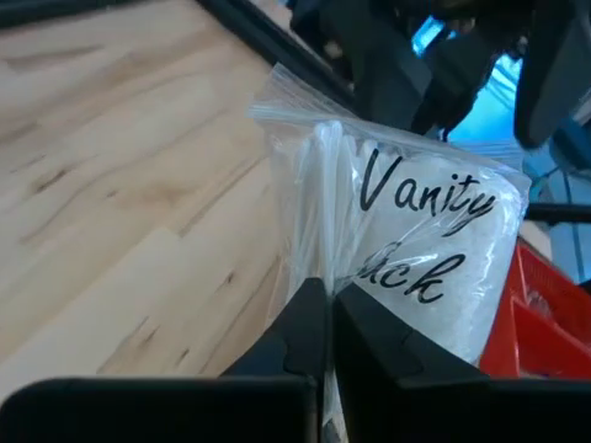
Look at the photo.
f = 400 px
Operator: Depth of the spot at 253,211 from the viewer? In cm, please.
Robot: 39.6
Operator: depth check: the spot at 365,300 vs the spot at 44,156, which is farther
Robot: spot at 44,156
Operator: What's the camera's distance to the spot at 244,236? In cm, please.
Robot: 37.2
